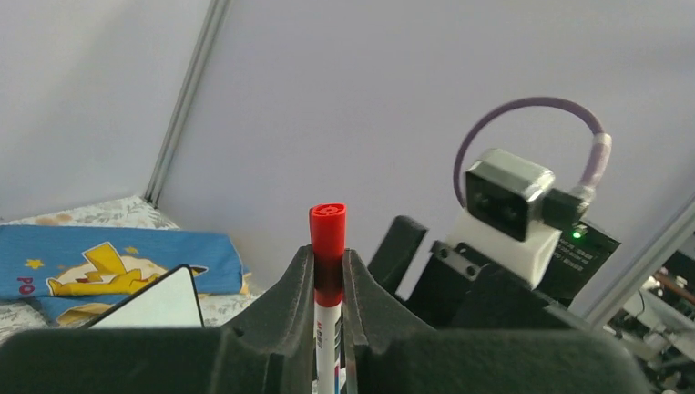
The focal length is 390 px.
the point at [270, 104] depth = 92 centimeters.
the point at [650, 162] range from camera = 70 centimeters.
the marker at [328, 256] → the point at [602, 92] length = 77 centimeters.
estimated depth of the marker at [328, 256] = 13 centimeters.
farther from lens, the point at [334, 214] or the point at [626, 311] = The point at [626, 311].
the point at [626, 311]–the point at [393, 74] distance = 78 centimeters.
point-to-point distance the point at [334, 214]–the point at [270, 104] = 84 centimeters.
